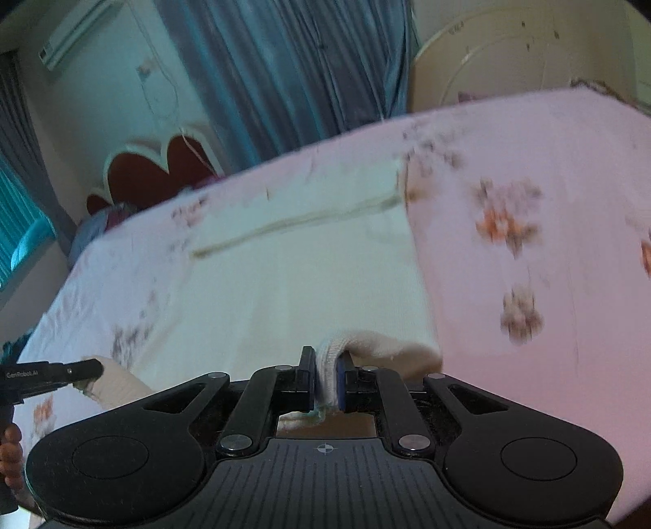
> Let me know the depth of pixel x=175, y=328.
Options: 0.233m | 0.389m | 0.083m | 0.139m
0.389m
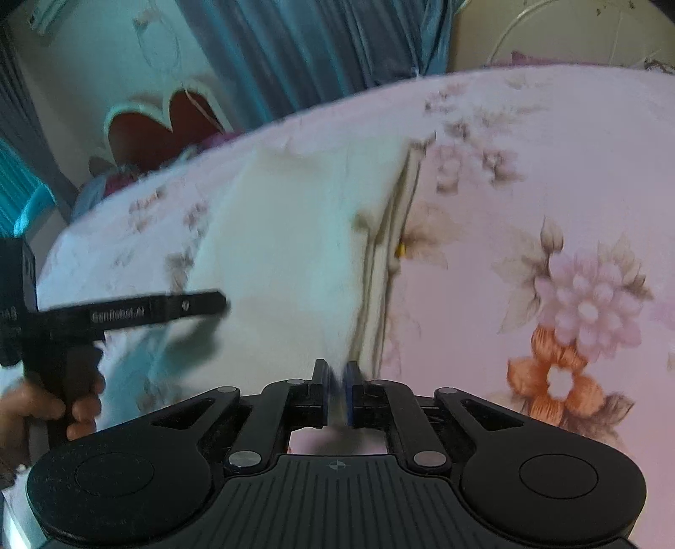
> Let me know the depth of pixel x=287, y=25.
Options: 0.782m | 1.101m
1.101m
